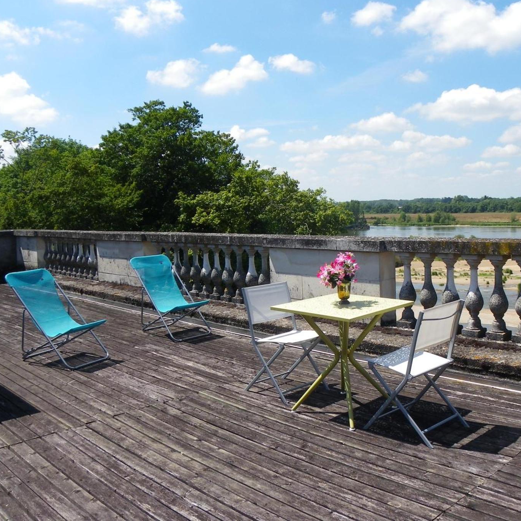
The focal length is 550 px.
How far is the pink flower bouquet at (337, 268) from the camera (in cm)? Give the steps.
Edge pixels: (317, 277), (356, 260)
Physical size ≈ 32.4 cm
Size in pixels = √((356 - 317)² + (277 - 260)²) = 43 px
Depth = focal length · physical size / size in pixels = 550 · 32.4 / 43 = 414.4 cm
